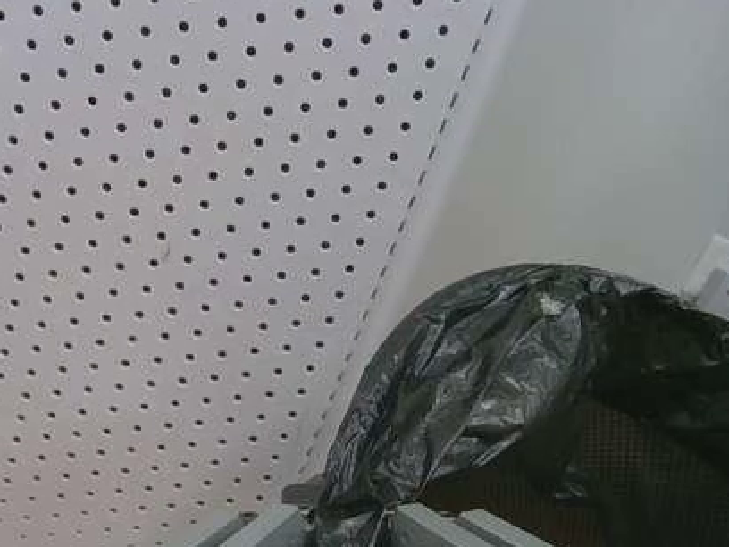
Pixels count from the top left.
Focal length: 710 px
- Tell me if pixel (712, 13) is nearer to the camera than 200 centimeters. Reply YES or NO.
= YES.
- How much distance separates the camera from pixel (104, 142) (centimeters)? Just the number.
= 35.7
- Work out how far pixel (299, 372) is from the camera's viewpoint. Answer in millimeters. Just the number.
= 405
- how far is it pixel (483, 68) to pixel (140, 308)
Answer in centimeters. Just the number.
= 22.3
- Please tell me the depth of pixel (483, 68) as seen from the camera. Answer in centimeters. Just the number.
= 37.6
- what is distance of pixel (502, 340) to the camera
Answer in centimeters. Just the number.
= 25.5
